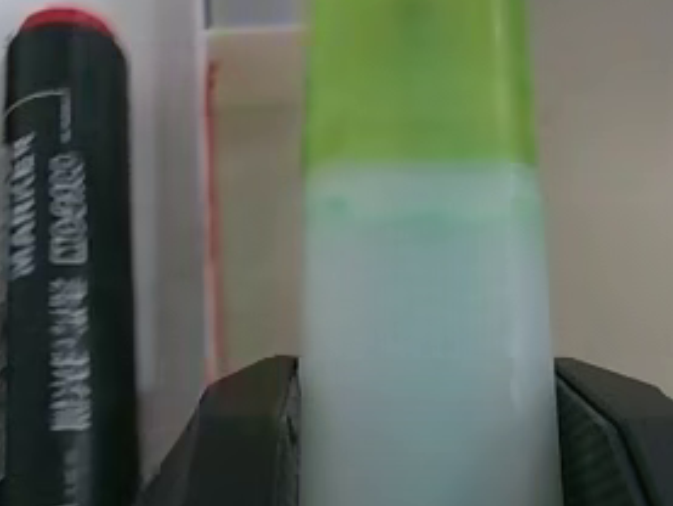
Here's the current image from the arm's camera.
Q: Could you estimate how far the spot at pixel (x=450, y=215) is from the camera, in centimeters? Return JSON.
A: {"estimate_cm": 9.1}
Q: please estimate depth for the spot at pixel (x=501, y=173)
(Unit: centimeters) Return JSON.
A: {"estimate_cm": 9.2}
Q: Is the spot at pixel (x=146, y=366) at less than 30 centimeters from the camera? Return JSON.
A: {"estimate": true}
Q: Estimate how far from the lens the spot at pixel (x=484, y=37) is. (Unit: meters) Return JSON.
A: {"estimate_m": 0.098}
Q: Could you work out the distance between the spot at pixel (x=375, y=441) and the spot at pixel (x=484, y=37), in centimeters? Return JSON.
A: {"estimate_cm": 4.3}
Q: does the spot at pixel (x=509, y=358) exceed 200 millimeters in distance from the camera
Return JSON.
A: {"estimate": false}
